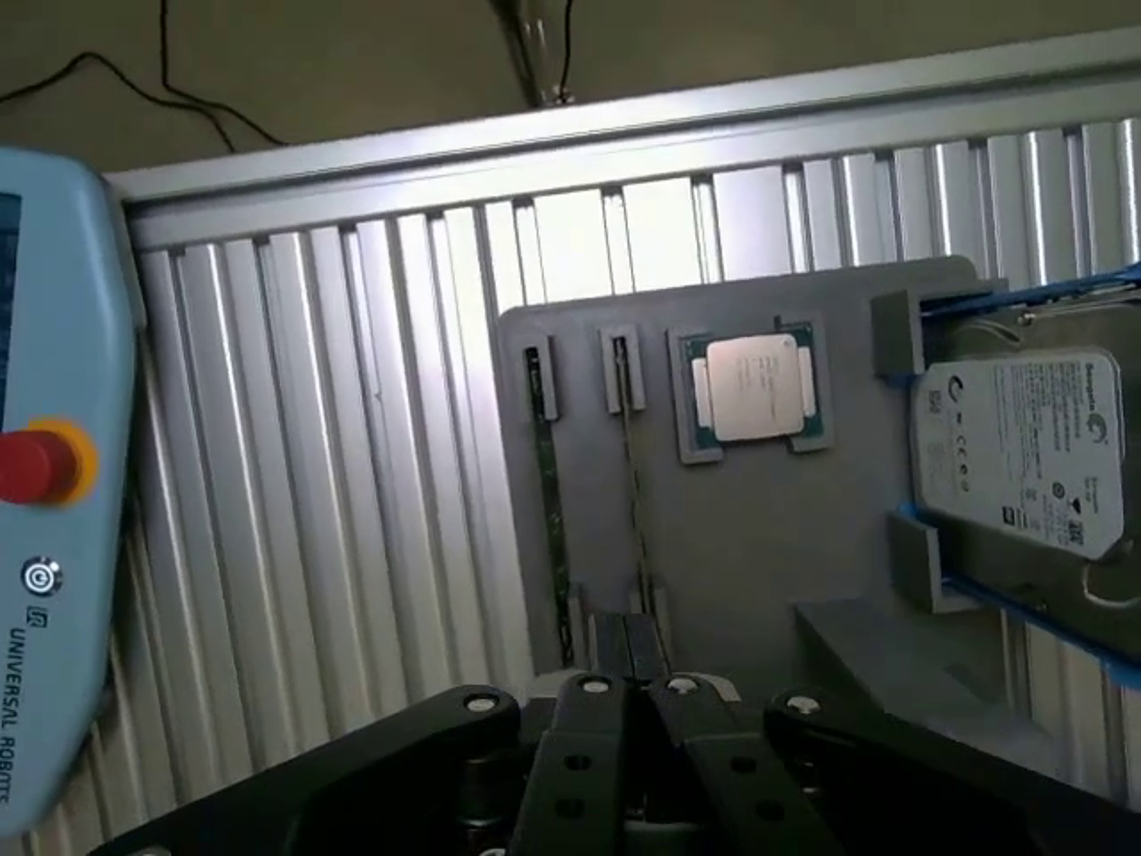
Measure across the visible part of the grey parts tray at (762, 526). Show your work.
Physical size ≈ 17.4 cm
Edge pixels: (516, 515), (908, 470)
Size in pixels = √((908 - 516)² + (515 - 470)²) = 395 px
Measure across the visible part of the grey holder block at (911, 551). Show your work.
Physical size ≈ 4.6 cm
Edge pixels: (891, 514), (945, 612)
Size in pixels = √((945 - 891)² + (612 - 514)²) = 112 px
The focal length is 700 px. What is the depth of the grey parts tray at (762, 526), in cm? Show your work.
Depth = focal length · physical size / size in pixels = 700 · 17.4 / 395 = 30.8 cm
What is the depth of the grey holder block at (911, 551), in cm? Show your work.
Depth = focal length · physical size / size in pixels = 700 · 4.6 / 112 = 28.7 cm
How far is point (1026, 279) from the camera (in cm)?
30.7
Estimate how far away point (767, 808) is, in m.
0.077
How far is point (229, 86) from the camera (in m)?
1.142
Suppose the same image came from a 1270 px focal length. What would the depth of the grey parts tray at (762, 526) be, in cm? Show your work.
Depth = focal length · physical size / size in pixels = 1270 · 17.4 / 395 = 55.9 cm
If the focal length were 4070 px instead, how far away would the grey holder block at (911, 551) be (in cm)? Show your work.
Depth = focal length · physical size / size in pixels = 4070 · 4.6 / 112 = 167.2 cm
